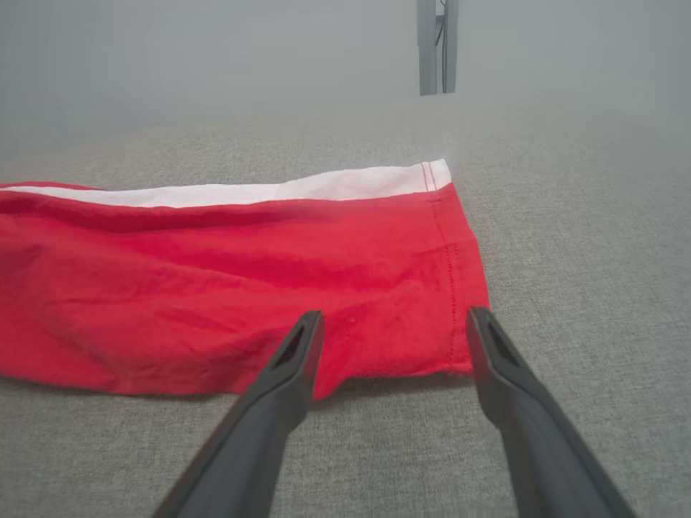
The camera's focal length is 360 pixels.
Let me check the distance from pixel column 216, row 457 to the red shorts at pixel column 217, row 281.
That's roughly 5 in.
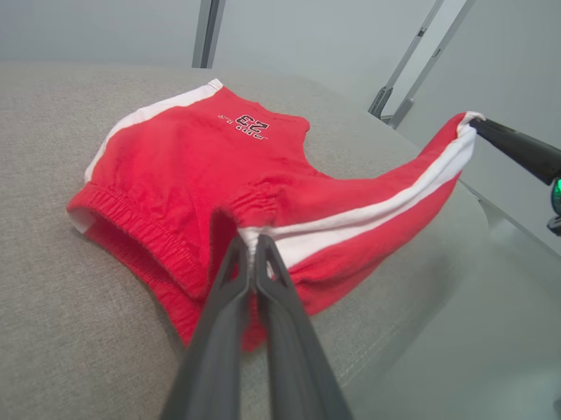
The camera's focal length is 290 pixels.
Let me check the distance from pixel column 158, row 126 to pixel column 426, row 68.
That's roughly 53 in.
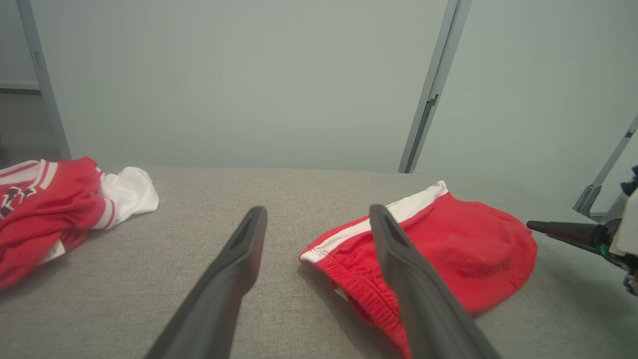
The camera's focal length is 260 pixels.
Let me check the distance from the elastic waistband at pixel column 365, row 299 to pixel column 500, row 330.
That's roughly 6 in.
